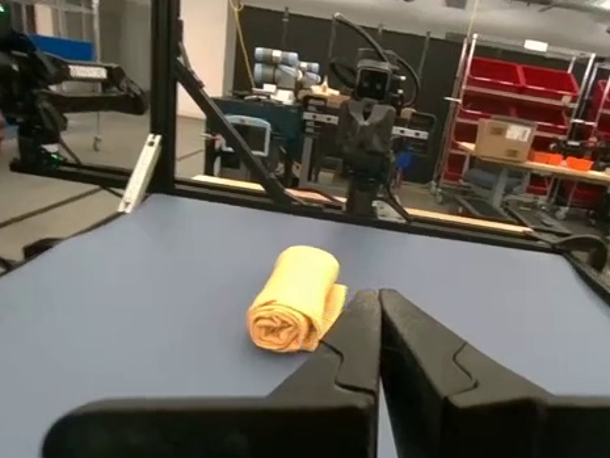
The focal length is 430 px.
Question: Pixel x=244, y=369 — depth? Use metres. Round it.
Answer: 0.36 metres

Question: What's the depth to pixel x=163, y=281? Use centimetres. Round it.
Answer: 48 centimetres

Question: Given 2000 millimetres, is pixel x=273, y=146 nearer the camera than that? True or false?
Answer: false

